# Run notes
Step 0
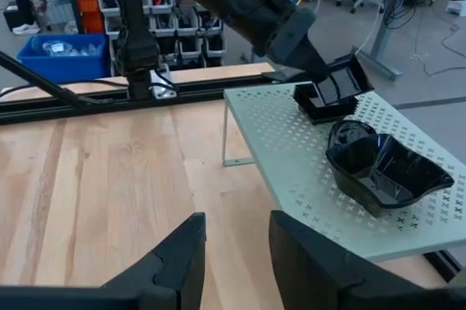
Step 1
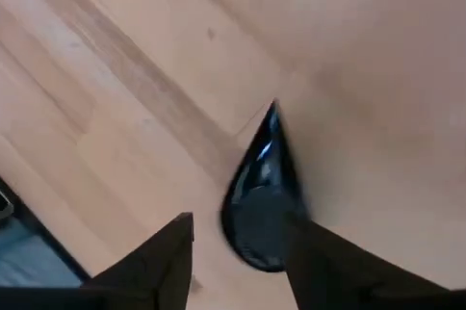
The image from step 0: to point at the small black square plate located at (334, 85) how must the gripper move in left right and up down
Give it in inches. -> right 6.0, up 0.7
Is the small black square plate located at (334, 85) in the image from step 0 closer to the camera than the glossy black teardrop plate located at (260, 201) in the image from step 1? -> no
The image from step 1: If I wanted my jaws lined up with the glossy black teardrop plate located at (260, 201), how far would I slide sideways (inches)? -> right 0.7
